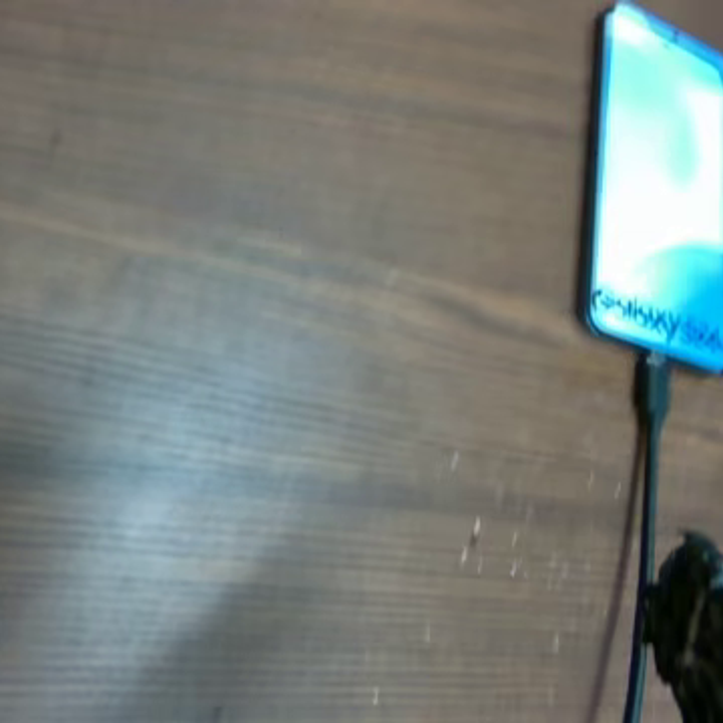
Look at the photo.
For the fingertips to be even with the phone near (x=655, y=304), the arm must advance 17.2cm.
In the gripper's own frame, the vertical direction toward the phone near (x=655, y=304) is down.
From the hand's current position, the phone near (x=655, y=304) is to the right.
